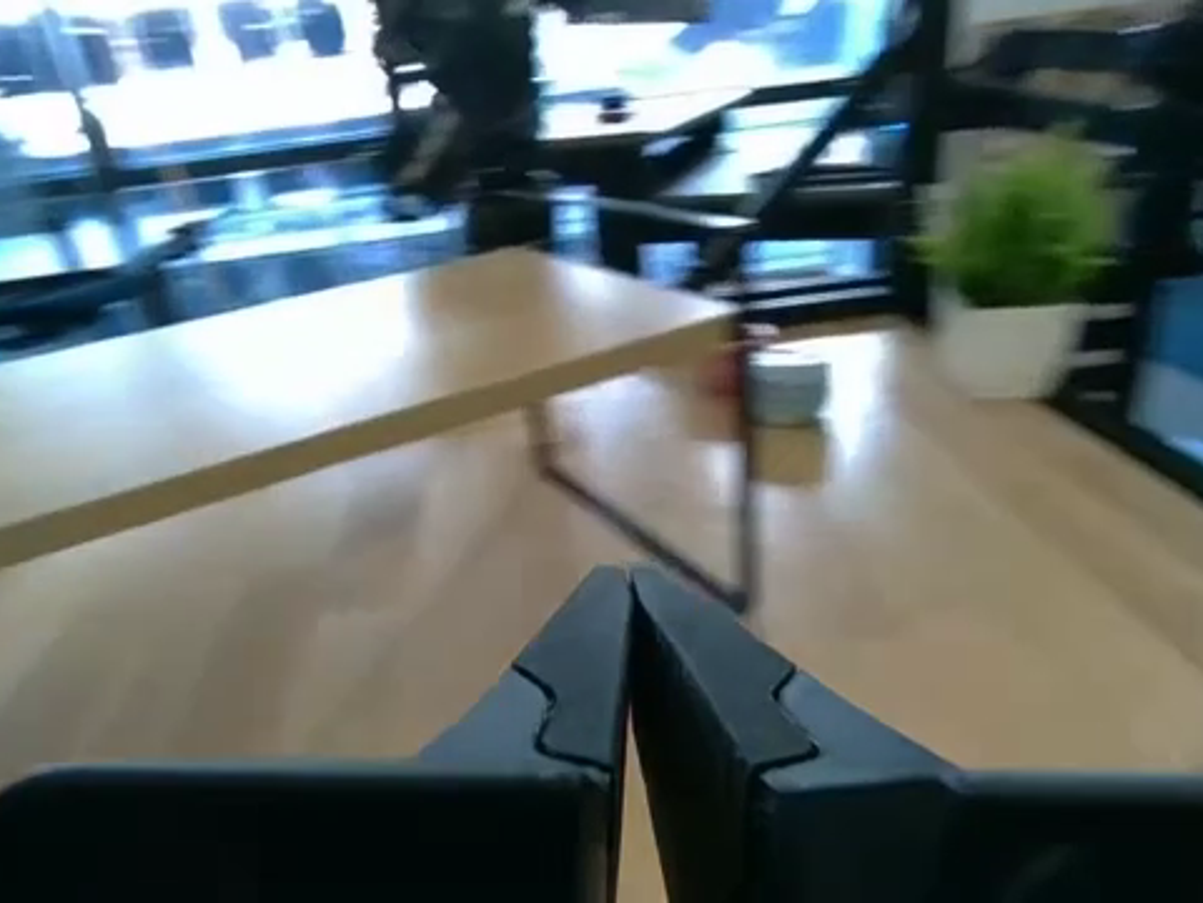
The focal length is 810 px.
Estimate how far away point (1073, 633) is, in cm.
34.3
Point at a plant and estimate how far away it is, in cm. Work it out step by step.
Pixel: (1021, 247)
Edges: (977, 171), (1087, 281)
Apparent span = √((1087 − 977)² + (281 − 171)²) = 156 px
Actual span ≈ 9.7 cm
Distance = focal length × actual span ÷ apparent span = 810 × 9.7 ÷ 156 = 50.4 cm
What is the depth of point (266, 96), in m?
3.08
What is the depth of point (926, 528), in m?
0.43
